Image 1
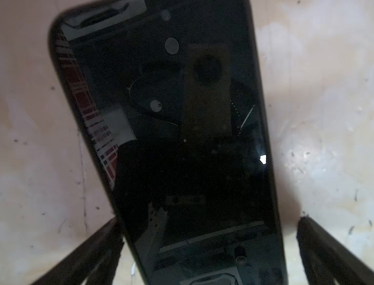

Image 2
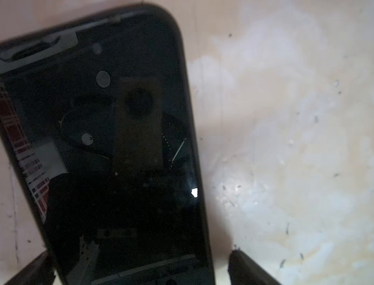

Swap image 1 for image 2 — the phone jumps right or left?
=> left
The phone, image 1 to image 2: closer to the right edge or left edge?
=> left edge
